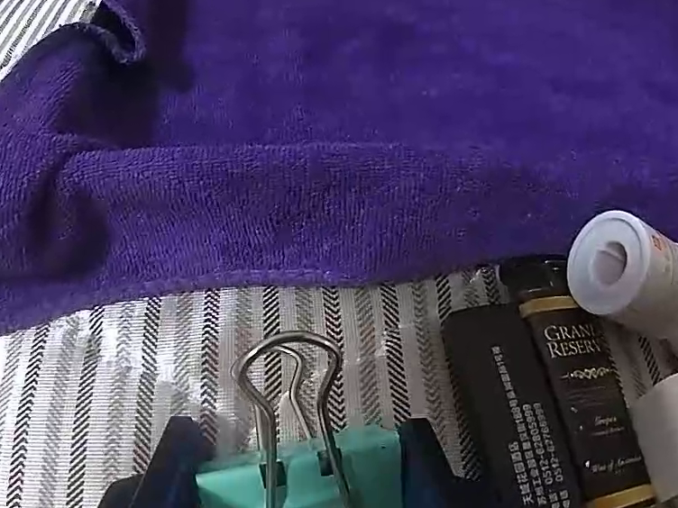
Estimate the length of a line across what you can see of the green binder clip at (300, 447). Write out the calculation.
Actual size ~ 3.8 cm
Edges: (196, 475), (379, 427)
Apparent size = sqrt((379 - 196)**2 + (475 - 427)**2) = 189 px
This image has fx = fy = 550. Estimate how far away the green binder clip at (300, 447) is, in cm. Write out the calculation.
Distance = focal length * actual size / apparent size = 550 * 3.8 / 189 = 11.1 cm
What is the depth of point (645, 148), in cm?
18.8
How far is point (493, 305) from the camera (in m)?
0.139
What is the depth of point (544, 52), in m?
0.222
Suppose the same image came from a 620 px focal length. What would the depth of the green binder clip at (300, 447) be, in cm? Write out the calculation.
Distance = focal length * actual size / apparent size = 620 * 3.8 / 189 = 12.5 cm
